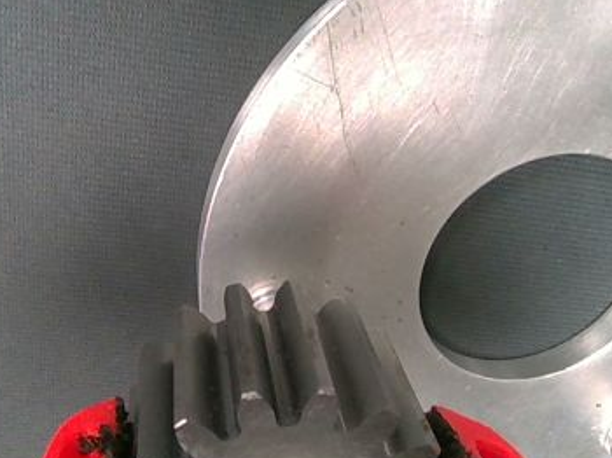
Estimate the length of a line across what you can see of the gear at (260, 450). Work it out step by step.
Physical span ≈ 3.6 cm
Endpoints: (137, 447), (436, 456)
Apparent span = sqrt((436 - 137)^2 + (456 - 447)^2) = 299 px
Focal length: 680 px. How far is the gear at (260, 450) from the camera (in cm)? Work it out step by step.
Depth = focal length * physical span / apparent span = 680 * 3.6 / 299 = 8.2 cm
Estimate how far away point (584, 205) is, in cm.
13.7
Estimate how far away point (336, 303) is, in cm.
9.6
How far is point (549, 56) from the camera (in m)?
0.12
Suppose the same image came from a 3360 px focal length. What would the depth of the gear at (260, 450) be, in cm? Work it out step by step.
Depth = focal length * physical span / apparent span = 3360 * 3.6 / 299 = 40.5 cm
